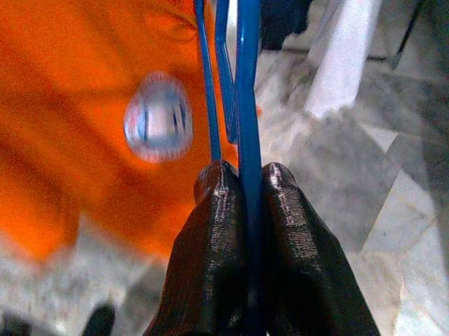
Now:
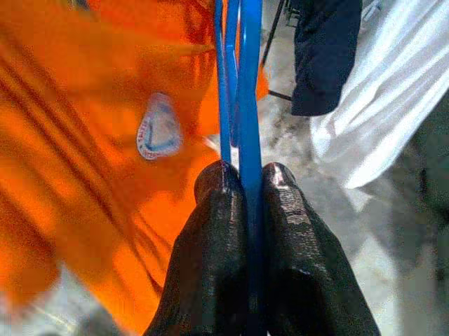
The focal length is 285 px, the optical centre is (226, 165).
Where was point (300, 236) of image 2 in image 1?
on the gripper
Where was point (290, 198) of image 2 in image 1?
on the gripper
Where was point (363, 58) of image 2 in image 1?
out of view
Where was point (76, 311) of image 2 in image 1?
[115, 274]
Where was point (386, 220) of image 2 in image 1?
[408, 155]
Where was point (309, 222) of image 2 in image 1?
on the gripper
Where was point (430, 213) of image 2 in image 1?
out of view
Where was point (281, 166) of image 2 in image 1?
on the gripper
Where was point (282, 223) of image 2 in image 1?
on the gripper
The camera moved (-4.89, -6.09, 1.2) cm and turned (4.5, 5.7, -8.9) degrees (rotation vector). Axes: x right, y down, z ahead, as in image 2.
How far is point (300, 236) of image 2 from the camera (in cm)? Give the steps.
In image 1: it moves with the camera, so can't triangulate
Depth by eye ~ 6.3 cm
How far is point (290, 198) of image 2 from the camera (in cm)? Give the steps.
In image 1: it moves with the camera, so can't triangulate
Depth by eye ~ 7.3 cm
